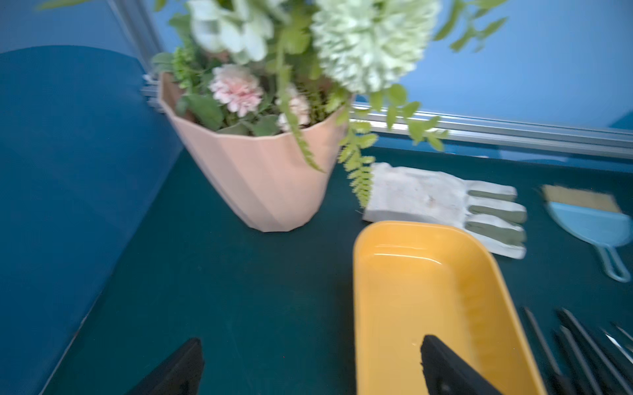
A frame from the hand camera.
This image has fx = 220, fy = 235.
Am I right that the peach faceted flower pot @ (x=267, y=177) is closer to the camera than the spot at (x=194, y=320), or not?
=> Yep
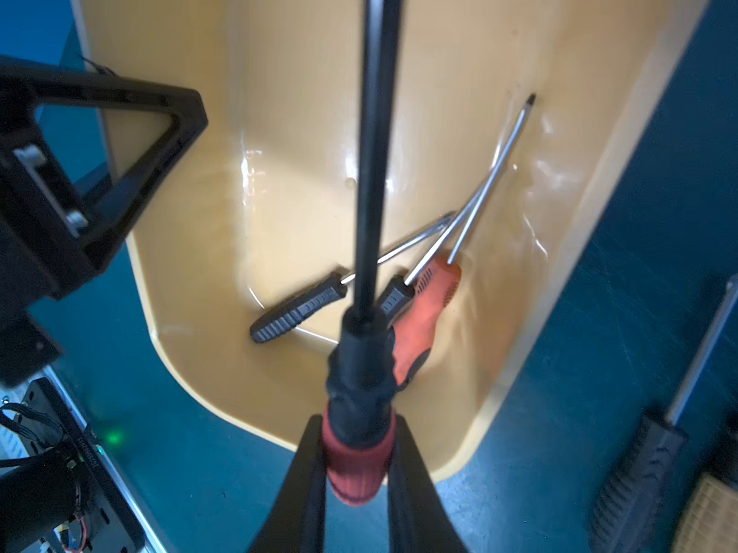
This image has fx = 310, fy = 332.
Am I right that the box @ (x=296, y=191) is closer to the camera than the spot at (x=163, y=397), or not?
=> Yep
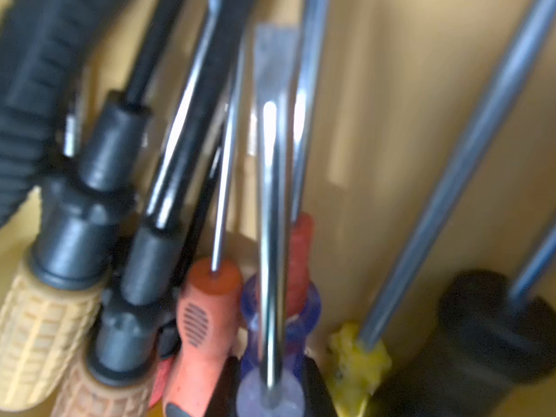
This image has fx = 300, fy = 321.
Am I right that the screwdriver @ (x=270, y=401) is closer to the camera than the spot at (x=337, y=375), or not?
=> Yep
